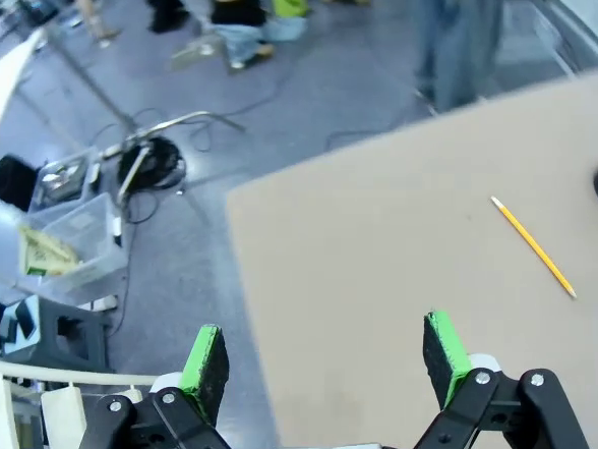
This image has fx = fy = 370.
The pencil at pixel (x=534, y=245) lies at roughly 16.1 in from the camera.
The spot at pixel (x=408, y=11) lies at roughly 76.8 in from the camera.
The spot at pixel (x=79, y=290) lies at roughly 65.9 in from the camera.
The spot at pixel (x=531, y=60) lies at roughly 62.8 in from the camera.
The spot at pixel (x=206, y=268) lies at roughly 60.5 in from the camera.
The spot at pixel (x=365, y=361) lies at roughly 16.2 in from the camera.
